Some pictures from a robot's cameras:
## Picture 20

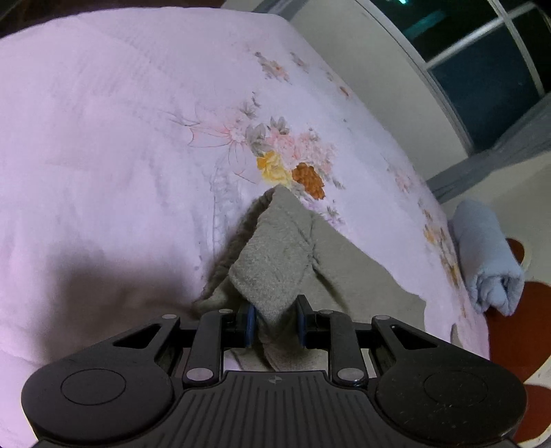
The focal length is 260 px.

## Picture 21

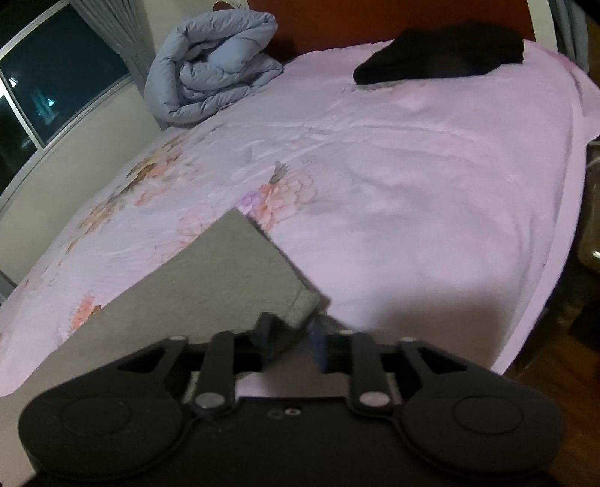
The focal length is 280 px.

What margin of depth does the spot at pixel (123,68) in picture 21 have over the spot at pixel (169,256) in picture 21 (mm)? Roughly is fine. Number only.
935
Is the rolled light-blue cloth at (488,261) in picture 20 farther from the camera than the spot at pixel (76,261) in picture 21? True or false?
True
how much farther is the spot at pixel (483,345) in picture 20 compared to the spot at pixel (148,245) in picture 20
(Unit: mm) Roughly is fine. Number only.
766
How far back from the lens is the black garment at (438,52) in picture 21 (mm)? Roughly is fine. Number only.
303
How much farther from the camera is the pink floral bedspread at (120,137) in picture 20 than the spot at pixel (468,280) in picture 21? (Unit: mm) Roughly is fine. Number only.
30
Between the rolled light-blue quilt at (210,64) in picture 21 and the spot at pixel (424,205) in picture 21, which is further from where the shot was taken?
rolled light-blue quilt at (210,64) in picture 21
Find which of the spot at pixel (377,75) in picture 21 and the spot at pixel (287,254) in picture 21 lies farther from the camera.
spot at pixel (377,75) in picture 21
